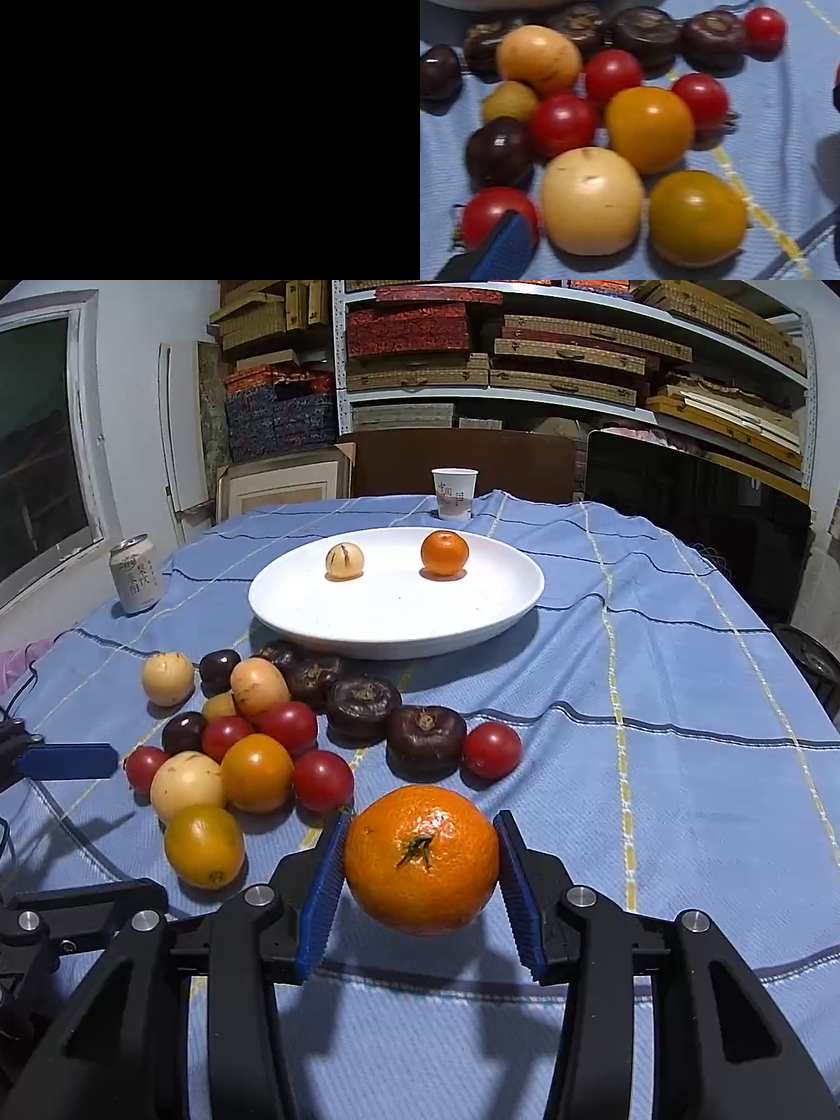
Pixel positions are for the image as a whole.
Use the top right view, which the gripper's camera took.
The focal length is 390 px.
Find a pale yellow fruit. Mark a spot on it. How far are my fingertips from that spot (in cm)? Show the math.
Where the fingertips would meet: pixel (680, 210), depth ≈ 13.1 cm
Pale yellow fruit: pixel (592, 201), depth ≈ 13.0 cm
Ahead = object depth - fingertip depth = 13.0 - 13.1 = -0.1 cm
Right of the fingertips ≈ -3.0 cm
Down from the fingertips ≈ -0.3 cm
Straight-line distance = √(ahead² + right² + down²) = √((-0.1)² + (-3.0)² + (-0.3)²) = 3.0 cm
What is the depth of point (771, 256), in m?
0.150
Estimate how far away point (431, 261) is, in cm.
12.8
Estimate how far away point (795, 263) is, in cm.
14.8
